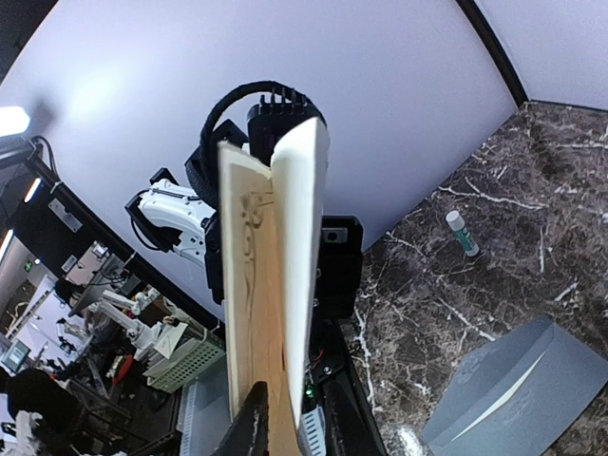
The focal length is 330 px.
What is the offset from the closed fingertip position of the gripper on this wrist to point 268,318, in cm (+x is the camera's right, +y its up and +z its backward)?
(-0.8, 2.5, 0.0)

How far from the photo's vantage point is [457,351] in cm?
39.2

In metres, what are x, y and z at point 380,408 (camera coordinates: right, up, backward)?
(0.124, -0.262, -0.413)

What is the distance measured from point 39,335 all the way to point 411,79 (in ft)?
12.983

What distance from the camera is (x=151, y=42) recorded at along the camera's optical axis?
0.554 metres

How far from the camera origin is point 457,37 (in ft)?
2.048

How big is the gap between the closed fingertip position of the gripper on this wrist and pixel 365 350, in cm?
47.1

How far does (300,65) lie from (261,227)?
0.621 m

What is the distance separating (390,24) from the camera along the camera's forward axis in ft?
1.969

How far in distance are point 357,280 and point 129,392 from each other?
3902mm

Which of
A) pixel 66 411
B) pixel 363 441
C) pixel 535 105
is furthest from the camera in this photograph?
pixel 66 411

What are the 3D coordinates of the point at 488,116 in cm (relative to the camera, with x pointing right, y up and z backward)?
(49.9, 28.9, -70.3)

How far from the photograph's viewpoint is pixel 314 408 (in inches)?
19.29

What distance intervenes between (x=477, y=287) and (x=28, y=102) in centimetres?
98.6

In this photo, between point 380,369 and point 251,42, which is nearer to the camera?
point 380,369

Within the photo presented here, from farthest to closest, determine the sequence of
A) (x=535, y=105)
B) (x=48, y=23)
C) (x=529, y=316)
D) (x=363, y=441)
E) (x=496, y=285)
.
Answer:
(x=535, y=105) → (x=48, y=23) → (x=496, y=285) → (x=529, y=316) → (x=363, y=441)

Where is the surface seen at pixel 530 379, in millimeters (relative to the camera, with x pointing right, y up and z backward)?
(275, -176, -283)

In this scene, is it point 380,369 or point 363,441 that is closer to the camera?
point 363,441

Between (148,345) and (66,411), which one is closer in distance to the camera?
(148,345)

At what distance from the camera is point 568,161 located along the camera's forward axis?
0.437 m

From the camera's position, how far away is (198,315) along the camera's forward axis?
0.792 metres

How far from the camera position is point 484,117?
70.3 centimetres

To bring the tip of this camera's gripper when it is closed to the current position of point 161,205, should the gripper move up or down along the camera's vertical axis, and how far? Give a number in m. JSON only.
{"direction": "up", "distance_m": 0.084}

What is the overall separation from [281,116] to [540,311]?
408mm

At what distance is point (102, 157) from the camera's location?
0.627m

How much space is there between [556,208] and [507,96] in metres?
0.450

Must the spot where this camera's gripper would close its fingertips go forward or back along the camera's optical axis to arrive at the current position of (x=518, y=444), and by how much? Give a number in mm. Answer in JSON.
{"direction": "forward", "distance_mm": 147}
